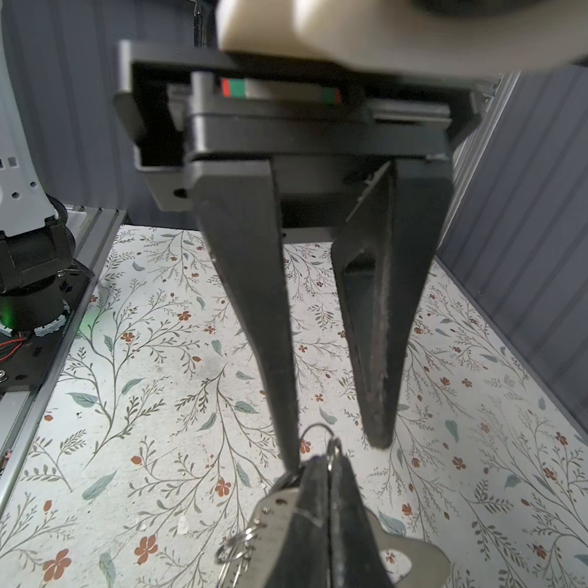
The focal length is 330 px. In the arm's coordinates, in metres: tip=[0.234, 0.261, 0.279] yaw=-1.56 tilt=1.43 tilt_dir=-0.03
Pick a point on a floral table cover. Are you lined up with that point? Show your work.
Floral table cover: pixel (153, 464)
Where the gripper would land if lowered vertically: below the image
Gap right in the image: about -0.108 m
Gap up in the image: about 0.133 m
Image right, in the arm's axes = (cos(yaw), sin(yaw)) = (cos(-1.56), sin(-1.56)) = (0.011, -1.000)
Image up, in the arm's axes = (-sin(yaw), cos(yaw)) = (1.000, 0.011)
Move = gap right * image right + gap up * image up = -0.108 * (0.011, -1.000) + 0.133 * (1.000, 0.011) = (0.132, 0.109) m
Goal = tip + move = (0.234, 0.261) + (0.132, 0.109) = (0.366, 0.370) m
Distance to move = sqrt(0.132^2 + 0.109^2) = 0.171 m
Lined up (within 0.02 m)? 0.171 >= 0.02, so no
